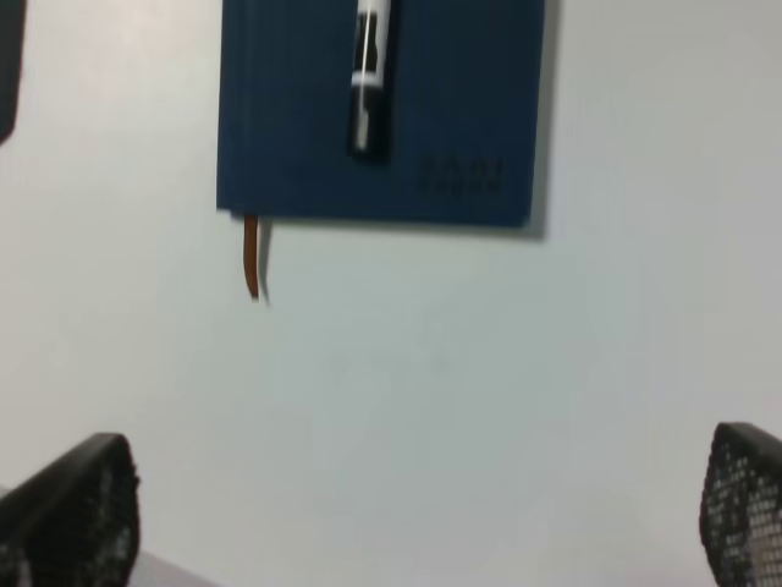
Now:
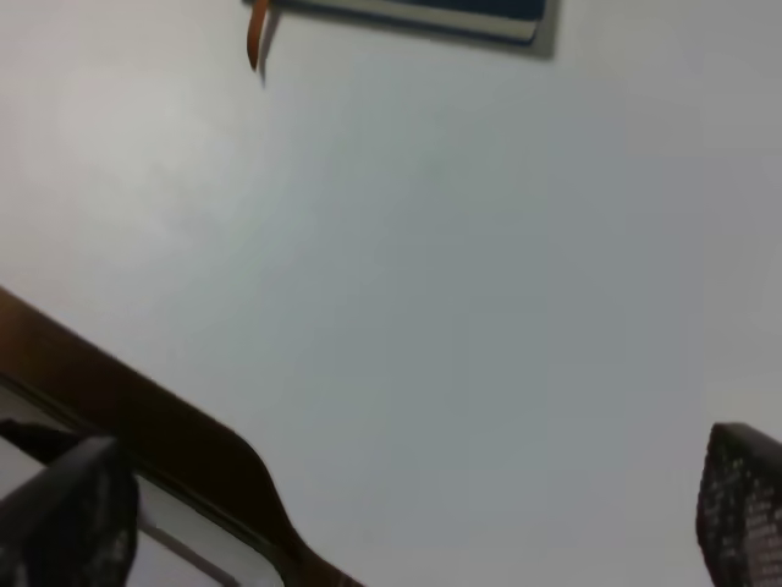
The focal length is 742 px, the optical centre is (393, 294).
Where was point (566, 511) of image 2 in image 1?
out of view
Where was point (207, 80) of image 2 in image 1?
[214, 304]
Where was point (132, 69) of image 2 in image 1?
[143, 302]
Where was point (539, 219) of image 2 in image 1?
[547, 407]
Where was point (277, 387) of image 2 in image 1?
out of view
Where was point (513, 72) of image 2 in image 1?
[508, 258]
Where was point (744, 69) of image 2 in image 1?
[745, 225]
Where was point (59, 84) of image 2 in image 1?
[80, 327]
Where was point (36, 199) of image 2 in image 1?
hidden
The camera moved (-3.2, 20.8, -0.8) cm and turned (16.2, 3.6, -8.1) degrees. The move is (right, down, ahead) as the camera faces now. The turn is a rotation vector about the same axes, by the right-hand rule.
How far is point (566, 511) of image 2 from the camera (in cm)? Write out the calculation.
In image 1: out of view, so can't triangulate
Depth ≈ 33.1 cm
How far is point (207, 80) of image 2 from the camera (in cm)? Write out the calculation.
In image 1: (214, 304)
Lens distortion: small
With the camera's turn undone = (214, 304) rotated by (-16.2, -3.6, 8.1) degrees = (140, 491)
Shift in y = 491 - 80 = 411 px
Pixels from centre = 491 - 294 = 197 px
Depth = (focal length × move down - pixels from centre × move ahead) / shift = (742 × 20.8 - 197 × (-0.8)) / 411 = (15433.6 - (-157.6)) / 411 = 15591.2 / 411 = 37.9 cm
